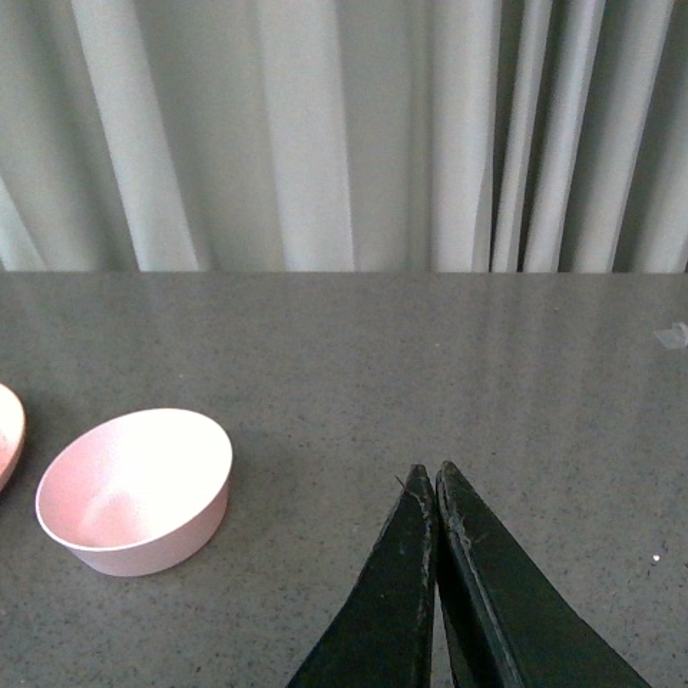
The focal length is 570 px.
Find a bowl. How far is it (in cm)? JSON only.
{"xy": [134, 495], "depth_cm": 39.6}
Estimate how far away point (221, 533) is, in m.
0.374
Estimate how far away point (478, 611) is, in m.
0.070
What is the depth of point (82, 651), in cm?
31.0
